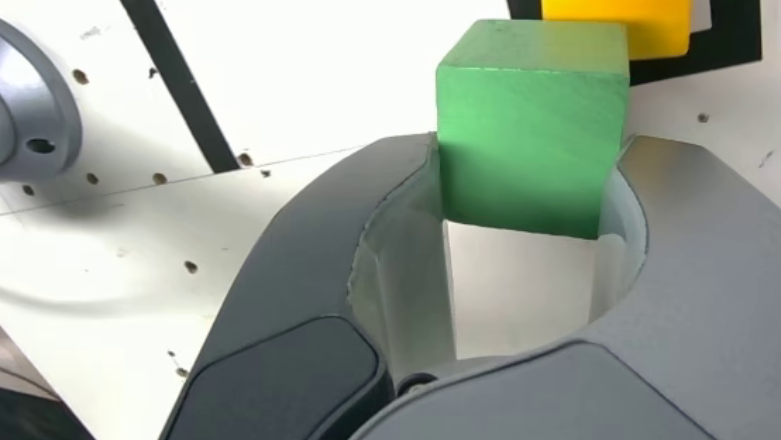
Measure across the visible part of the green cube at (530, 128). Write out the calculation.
Real size ≈ 3.6 cm
Edges: (437, 126), (622, 131)
Apparent size = √((622 − 437)² + (131 − 126)²) = 185 px
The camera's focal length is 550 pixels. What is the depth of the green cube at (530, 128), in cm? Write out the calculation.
Distance = focal length × real size ÷ apparent size = 550 × 3.6 ÷ 185 = 10.7 cm
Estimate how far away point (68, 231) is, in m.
0.377
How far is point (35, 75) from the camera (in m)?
0.301
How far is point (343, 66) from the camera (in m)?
0.270
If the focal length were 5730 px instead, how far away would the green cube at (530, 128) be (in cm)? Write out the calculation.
Distance = focal length × real size ÷ apparent size = 5730 × 3.6 ÷ 185 = 111.5 cm
